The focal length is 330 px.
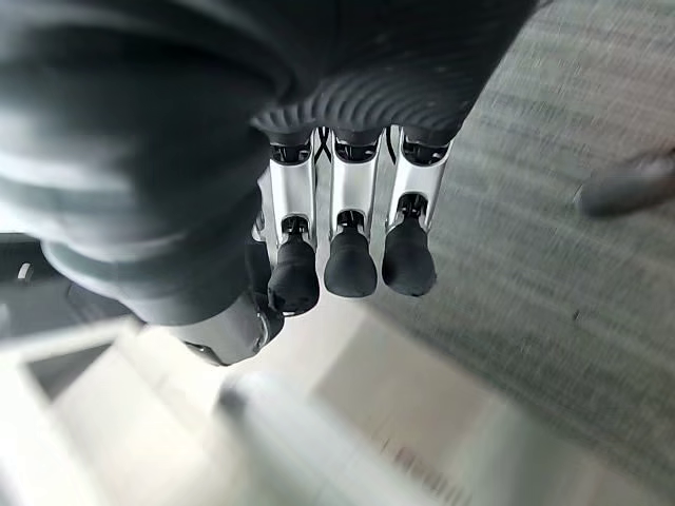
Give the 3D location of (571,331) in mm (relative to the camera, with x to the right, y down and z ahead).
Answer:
(389, 93, 523)

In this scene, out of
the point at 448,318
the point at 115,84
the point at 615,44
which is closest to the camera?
the point at 115,84

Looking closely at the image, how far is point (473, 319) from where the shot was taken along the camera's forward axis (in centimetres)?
60.2

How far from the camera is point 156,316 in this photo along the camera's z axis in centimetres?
8.3

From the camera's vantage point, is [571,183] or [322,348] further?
[322,348]

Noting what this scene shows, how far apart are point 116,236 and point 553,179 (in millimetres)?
603

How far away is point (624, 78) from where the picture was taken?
441 mm

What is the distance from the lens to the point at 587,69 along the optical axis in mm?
461

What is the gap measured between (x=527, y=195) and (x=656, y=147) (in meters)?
0.157

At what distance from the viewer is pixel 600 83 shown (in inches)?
17.96

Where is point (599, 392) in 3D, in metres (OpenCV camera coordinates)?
(0.428, 0.186, 0.515)

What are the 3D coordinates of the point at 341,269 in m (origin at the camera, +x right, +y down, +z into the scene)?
(0.007, -0.001, 0.123)

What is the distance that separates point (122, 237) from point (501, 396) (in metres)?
0.681

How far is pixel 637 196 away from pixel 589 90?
163 mm

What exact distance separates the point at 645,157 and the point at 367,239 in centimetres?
53.3

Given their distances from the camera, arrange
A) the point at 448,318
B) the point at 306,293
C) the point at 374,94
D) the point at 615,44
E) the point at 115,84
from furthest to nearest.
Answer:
the point at 448,318, the point at 615,44, the point at 306,293, the point at 374,94, the point at 115,84

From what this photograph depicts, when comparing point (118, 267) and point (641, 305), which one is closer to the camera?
point (118, 267)

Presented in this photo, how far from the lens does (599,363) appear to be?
510 mm

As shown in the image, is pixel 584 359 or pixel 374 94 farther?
pixel 584 359

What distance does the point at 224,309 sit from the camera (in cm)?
9.1

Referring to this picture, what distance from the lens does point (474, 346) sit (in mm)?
608

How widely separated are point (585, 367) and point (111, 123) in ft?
2.191

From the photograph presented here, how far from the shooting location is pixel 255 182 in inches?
2.82
